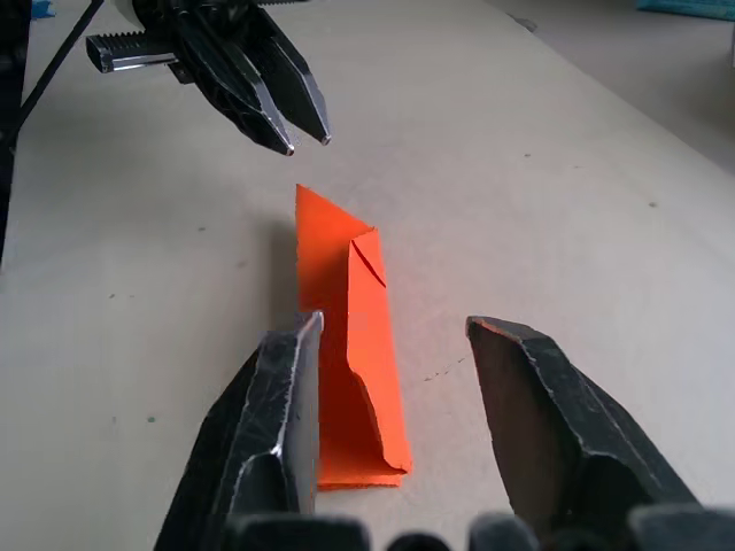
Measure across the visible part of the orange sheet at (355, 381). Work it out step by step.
Actual span ≈ 12.4 cm
Edges: (337, 206), (366, 486)
Span in the image = √((366 − 337)² + (486 − 206)²) = 281 px
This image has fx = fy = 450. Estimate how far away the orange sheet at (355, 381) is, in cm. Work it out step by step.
Depth = focal length × actual span / span in the image = 450 × 12.4 / 281 = 19.9 cm
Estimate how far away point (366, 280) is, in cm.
19.7
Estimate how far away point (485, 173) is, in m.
0.270
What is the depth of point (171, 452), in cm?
17.2
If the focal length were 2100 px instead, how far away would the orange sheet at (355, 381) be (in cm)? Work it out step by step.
Depth = focal length × actual span / span in the image = 2100 × 12.4 / 281 = 92.7 cm
